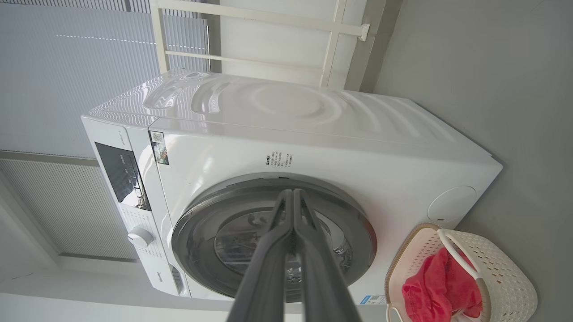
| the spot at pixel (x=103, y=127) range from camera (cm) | 38 |
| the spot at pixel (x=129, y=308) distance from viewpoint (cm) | 185 |
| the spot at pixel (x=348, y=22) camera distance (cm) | 109 |
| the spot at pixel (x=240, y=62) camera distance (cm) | 117 |
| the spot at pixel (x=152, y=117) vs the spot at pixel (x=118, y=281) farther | spot at pixel (x=118, y=281) |
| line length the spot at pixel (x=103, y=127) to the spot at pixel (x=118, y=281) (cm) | 230 |
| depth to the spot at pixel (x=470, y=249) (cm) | 37 |
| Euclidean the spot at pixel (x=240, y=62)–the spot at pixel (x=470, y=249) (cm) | 123 |
